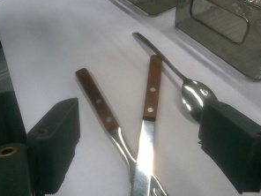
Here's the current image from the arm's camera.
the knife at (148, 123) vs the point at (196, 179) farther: knife at (148, 123)
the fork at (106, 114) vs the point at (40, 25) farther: point at (40, 25)
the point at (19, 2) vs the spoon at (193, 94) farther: point at (19, 2)
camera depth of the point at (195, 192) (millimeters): 158
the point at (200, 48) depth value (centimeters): 27
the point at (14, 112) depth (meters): 0.30
